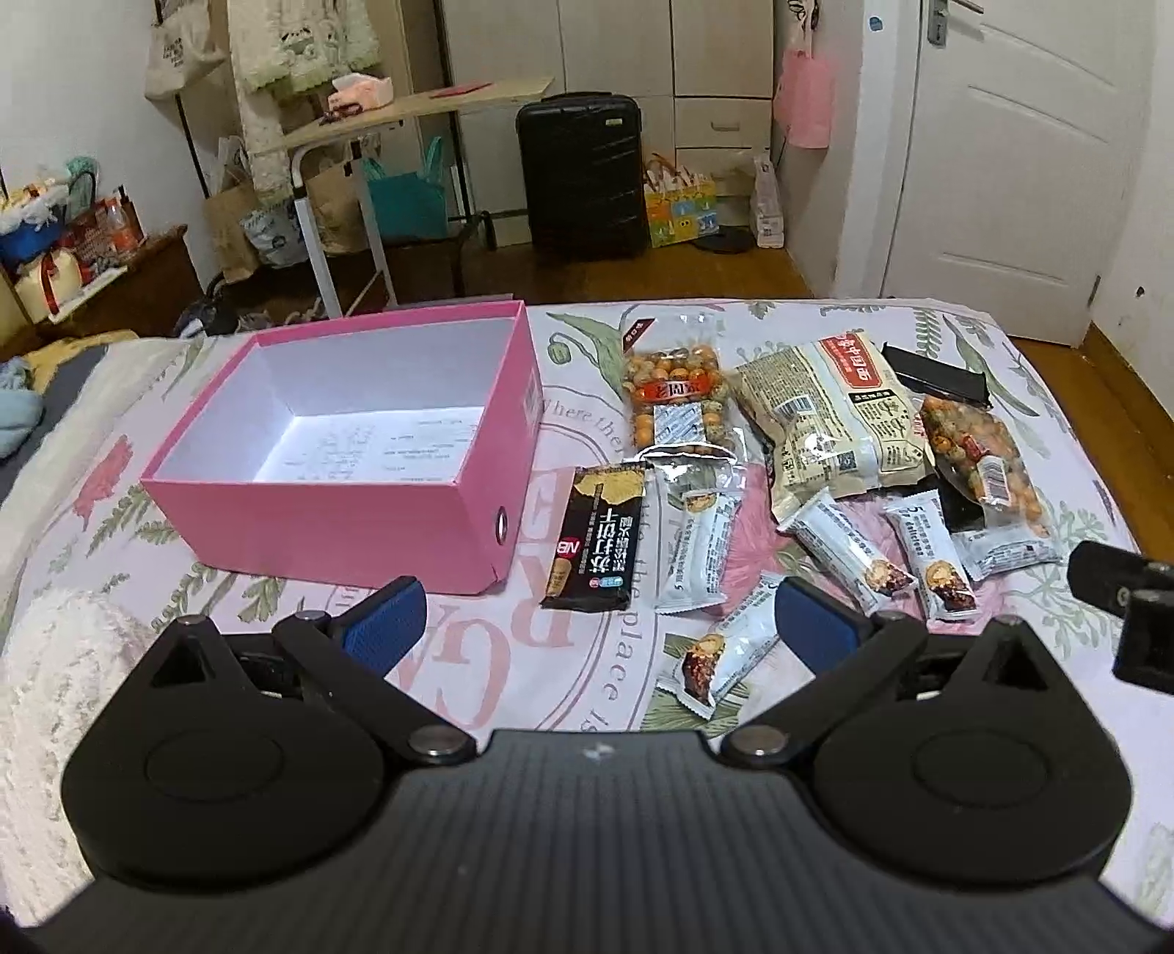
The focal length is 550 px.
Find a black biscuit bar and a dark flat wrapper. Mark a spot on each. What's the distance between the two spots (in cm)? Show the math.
Black biscuit bar: at (599, 540), depth: about 36.2 cm
Dark flat wrapper: at (936, 375), depth: about 46.3 cm
Gap across the image: about 36.2 cm
Depth gap = 46.3 - 36.2 = 10.1 cm
Straight-line distance = sqrt(gap across the image^2 + depth gap^2) = sqrt(36.2^2 + 10.1^2) = 37.6 cm
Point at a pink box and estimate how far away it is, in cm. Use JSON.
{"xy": [353, 514], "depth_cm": 30.7}
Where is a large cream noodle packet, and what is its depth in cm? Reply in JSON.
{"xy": [837, 419], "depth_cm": 38.7}
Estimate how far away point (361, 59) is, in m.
1.257
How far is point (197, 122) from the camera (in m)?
1.267
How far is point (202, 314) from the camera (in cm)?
105.2
